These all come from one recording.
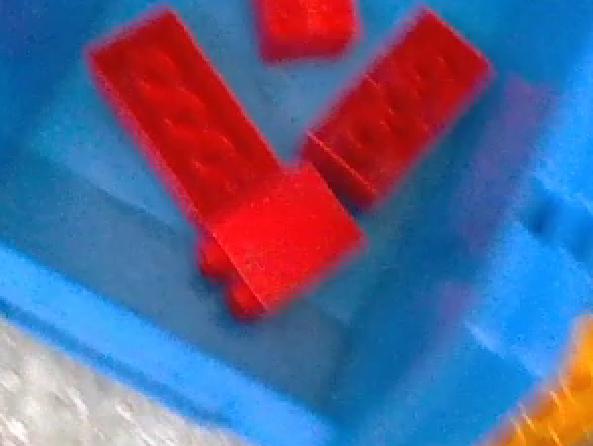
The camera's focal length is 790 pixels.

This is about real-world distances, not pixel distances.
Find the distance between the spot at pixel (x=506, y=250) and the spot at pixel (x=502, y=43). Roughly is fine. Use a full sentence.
The straight-line distance between the spot at pixel (x=506, y=250) and the spot at pixel (x=502, y=43) is 0.15 meters.
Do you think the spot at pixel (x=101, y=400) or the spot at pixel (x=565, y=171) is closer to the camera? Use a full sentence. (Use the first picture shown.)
In the depth comparison of the spot at pixel (x=101, y=400) and the spot at pixel (x=565, y=171), the closer one is the spot at pixel (x=565, y=171).
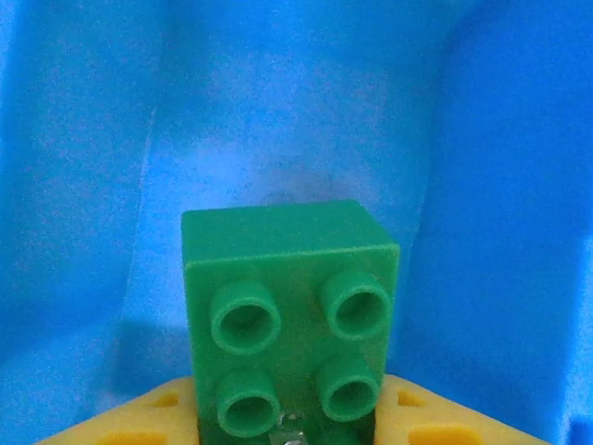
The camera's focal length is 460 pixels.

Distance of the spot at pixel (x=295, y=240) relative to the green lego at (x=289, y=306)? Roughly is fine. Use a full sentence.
The actual distance between the green lego at (x=289, y=306) and the spot at pixel (x=295, y=240) is close to 0.01 meters.
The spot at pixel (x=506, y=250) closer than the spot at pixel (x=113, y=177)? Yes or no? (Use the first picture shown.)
Yes
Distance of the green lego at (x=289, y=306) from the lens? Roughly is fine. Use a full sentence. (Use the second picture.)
From the look of it, the green lego at (x=289, y=306) is 0.07 meters from the camera.
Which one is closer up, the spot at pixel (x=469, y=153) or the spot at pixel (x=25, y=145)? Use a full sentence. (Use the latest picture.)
Comparing the spot at pixel (x=469, y=153) and the spot at pixel (x=25, y=145), the smaller distance from the camera belongs to the spot at pixel (x=25, y=145).
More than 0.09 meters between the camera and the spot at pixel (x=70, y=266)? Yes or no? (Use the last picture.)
Yes
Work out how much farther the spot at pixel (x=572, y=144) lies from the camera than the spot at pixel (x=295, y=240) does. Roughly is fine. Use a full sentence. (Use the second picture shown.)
From the viewpoint, the spot at pixel (x=572, y=144) is farther than the spot at pixel (x=295, y=240) by approximately 0.05 meters.
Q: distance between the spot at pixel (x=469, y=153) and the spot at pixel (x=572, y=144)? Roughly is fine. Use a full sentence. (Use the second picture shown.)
As the crow flies, the spot at pixel (x=469, y=153) to the spot at pixel (x=572, y=144) is 0.06 meters.
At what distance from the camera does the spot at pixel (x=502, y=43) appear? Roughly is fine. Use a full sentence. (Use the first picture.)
Looking through the camera, the spot at pixel (x=502, y=43) is about 0.29 meters away.
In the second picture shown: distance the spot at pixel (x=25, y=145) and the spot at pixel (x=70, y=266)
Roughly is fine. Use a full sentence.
The spot at pixel (x=25, y=145) and the spot at pixel (x=70, y=266) sit about 0.05 meters from each other.
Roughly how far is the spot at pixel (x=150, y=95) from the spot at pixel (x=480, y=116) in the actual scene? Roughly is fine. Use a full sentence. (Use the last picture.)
The distance from the spot at pixel (x=150, y=95) to the spot at pixel (x=480, y=116) is 0.13 meters.
